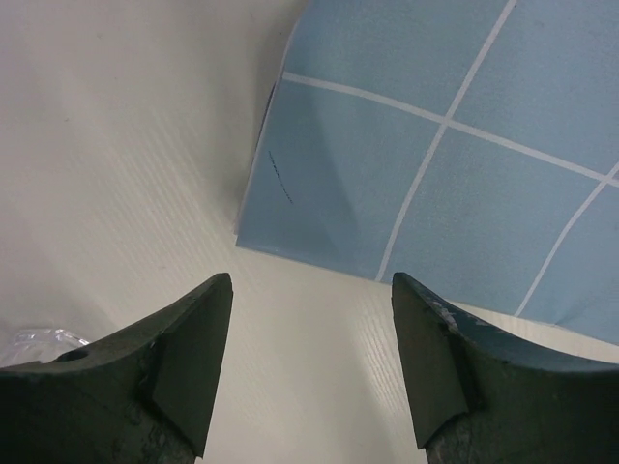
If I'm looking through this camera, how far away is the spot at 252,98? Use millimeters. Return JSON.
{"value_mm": 153}
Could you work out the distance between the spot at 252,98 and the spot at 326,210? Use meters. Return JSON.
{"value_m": 0.059}
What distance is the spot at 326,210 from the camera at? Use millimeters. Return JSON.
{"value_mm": 178}
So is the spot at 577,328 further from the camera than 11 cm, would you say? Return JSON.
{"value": true}
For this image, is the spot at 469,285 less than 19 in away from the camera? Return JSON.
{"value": true}
